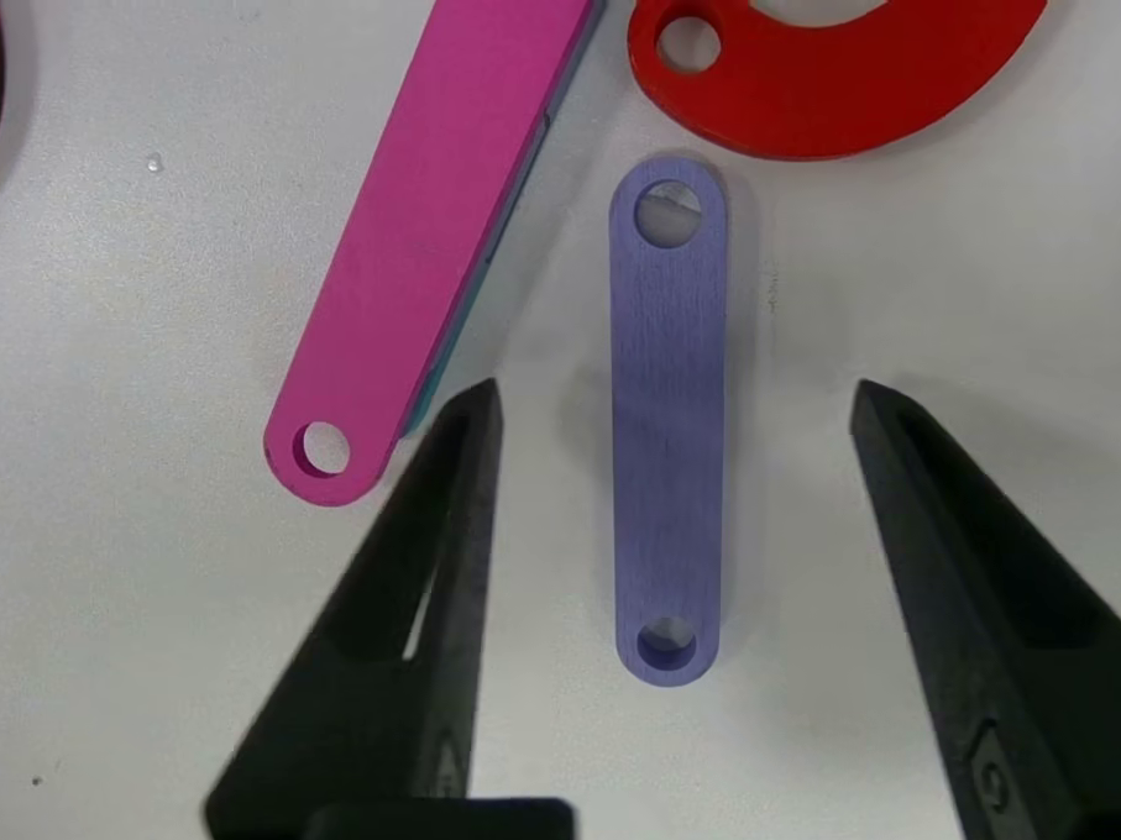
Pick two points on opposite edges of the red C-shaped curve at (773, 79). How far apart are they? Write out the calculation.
True size ≈ 5.1 cm
Edges: (637, 79), (988, 79)
Size in the image = 988 − 637 = 351 px
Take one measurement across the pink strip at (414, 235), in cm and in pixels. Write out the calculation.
True size ≈ 2.1 cm
Edges: (354, 208), (479, 264)
Size in the image = √((479 − 354)² + (264 − 208)²) = 137 px
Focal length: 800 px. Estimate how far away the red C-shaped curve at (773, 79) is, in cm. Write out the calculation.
Depth = focal length × true size ÷ size in the image = 800 × 5.1 ÷ 351 = 11.6 cm
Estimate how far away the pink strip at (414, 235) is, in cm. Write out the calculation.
Depth = focal length × true size ÷ size in the image = 800 × 2.1 ÷ 137 = 12.3 cm
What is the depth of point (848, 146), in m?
0.117
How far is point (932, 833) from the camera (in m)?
0.149
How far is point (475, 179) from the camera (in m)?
0.119
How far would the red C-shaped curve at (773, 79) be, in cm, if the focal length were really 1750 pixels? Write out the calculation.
Depth = focal length × true size ÷ size in the image = 1750 × 5.1 ÷ 351 = 25.4 cm
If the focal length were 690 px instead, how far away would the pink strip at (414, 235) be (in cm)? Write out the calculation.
Depth = focal length × true size ÷ size in the image = 690 × 2.1 ÷ 137 = 10.6 cm
